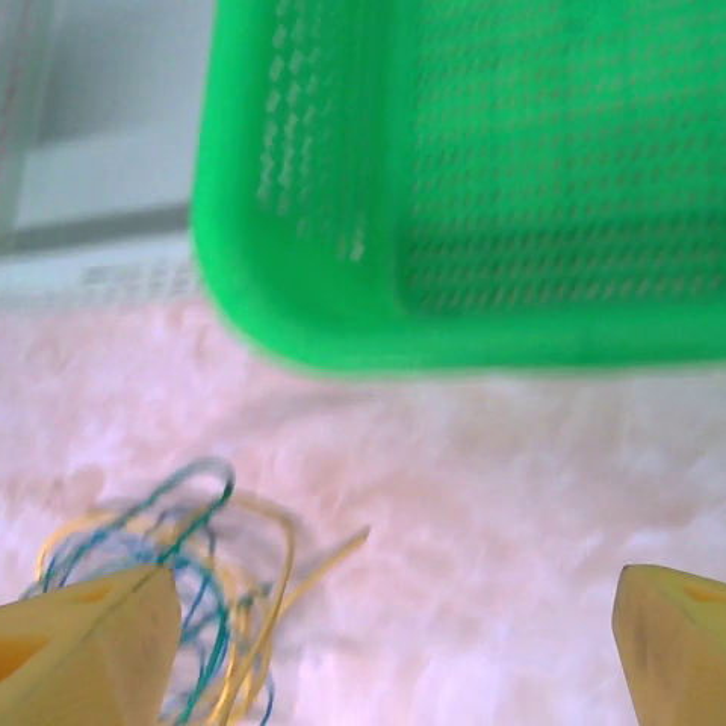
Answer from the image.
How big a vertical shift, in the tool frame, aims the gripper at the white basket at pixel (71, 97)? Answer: up: 0.06 m
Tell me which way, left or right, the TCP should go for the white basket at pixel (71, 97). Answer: left
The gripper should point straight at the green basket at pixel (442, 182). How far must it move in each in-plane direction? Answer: right: 0.02 m; up: 0.03 m
